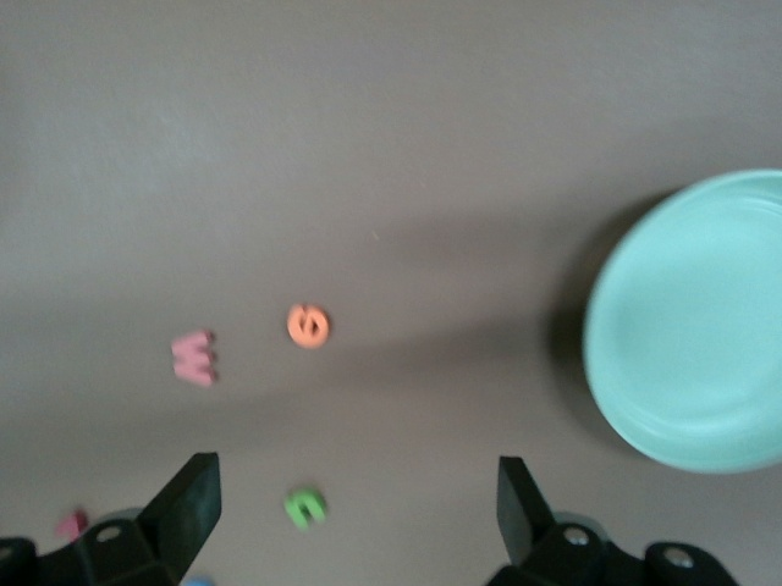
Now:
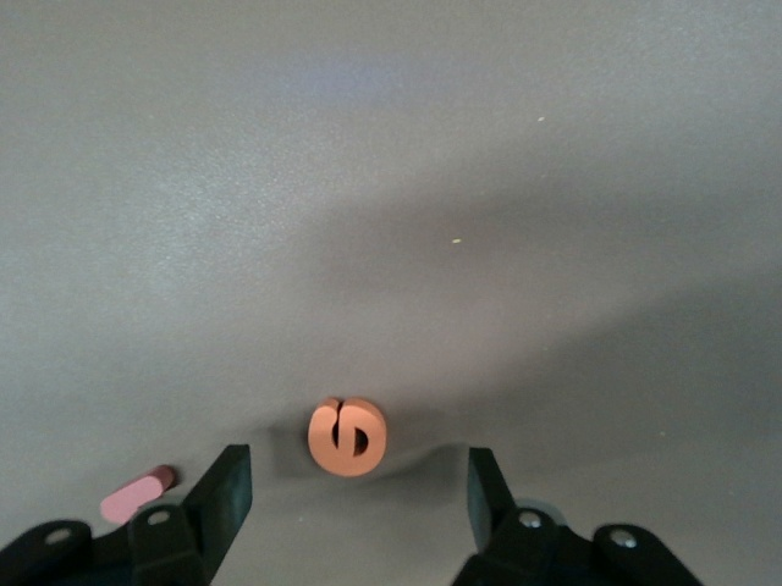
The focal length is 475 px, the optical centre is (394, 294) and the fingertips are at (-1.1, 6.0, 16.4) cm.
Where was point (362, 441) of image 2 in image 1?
[316, 329]
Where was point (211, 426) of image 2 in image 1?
[234, 312]
